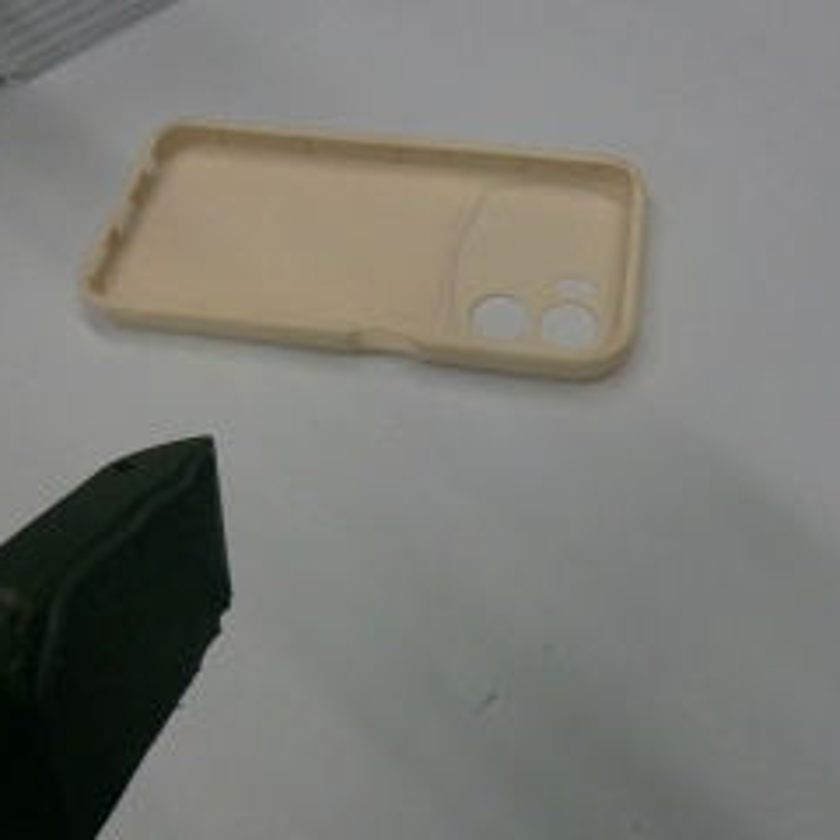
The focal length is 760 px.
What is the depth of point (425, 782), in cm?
17.1
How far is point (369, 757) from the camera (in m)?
0.174
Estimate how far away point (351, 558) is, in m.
0.196
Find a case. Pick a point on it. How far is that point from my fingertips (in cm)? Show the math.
Where the fingertips would meet: pixel (559, 463), depth ~ 11.2 cm
Case: pixel (372, 246), depth ~ 24.5 cm
Forward = object depth - fingertip depth = 24.5 - 11.2 = 13.3 cm
Right of the fingertips ~ -4.9 cm
Down from the fingertips ~ -6.2 cm
Straight-line distance = sqrt(forward**2 + right**2 + down**2) = sqrt(13.3**2 + (-4.9)**2 + (-6.2)**2) = 15.5 cm
